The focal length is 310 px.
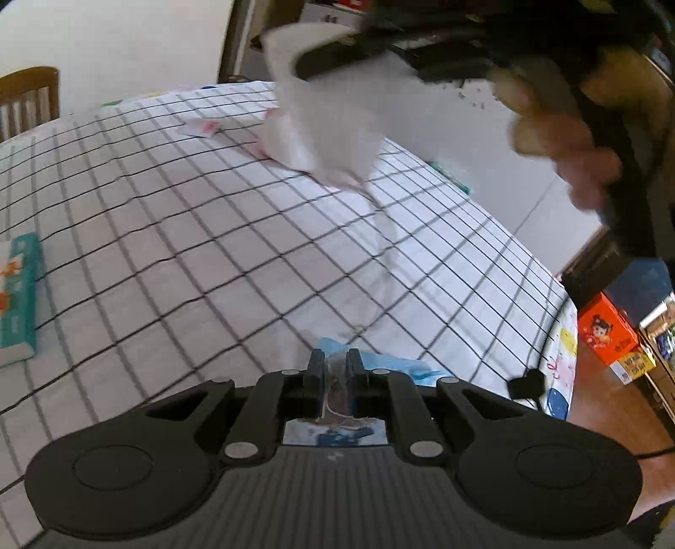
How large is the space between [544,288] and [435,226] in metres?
0.192

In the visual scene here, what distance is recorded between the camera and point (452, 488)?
0.152 ft

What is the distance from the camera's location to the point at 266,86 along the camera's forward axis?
1.820 ft

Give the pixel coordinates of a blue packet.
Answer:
[392,368]

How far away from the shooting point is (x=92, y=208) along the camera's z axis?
0.234 m

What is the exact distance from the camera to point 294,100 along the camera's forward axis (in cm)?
15.5

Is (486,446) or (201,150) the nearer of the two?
(486,446)

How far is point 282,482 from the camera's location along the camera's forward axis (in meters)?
0.050

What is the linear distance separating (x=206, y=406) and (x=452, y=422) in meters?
0.066

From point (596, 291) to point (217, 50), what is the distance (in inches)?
97.01

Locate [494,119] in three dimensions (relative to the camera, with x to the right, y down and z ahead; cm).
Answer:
(95.3, -96.2, 153.1)

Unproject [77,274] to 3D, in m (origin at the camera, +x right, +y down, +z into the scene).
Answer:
(-0.205, -0.006, 0.190)

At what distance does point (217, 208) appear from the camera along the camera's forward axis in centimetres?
28.2

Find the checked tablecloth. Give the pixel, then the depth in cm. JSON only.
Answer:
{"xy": [190, 254], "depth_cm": 23.9}

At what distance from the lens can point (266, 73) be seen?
235.7 cm

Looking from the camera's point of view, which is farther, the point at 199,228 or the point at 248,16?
the point at 248,16

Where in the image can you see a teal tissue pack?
[19,296]

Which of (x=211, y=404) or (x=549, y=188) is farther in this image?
(x=549, y=188)

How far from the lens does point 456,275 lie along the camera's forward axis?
1.067 feet

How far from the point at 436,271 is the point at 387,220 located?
0.266 feet
